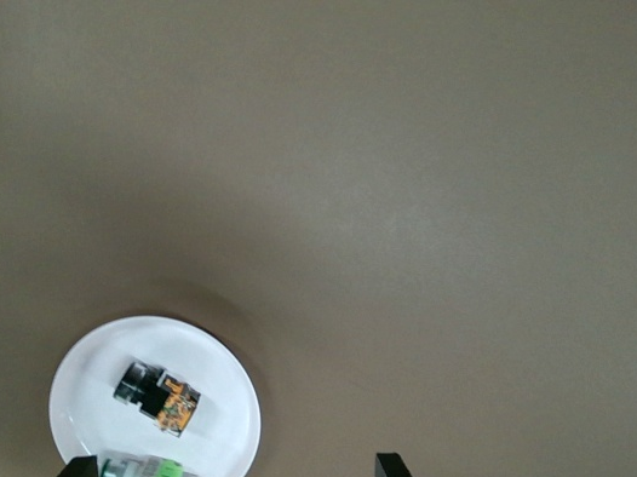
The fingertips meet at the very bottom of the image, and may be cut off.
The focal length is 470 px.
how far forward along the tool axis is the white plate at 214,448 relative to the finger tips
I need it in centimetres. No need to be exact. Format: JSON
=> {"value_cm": 24}
